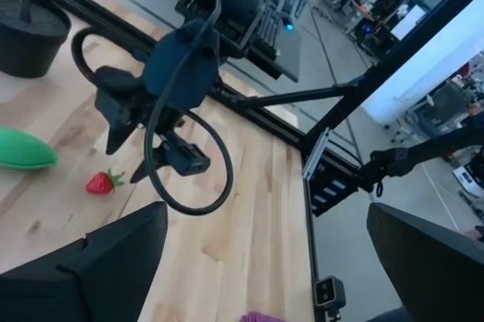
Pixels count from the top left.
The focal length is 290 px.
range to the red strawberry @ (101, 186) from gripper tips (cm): 36.3
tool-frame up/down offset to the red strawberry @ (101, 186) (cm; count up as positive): -11.3
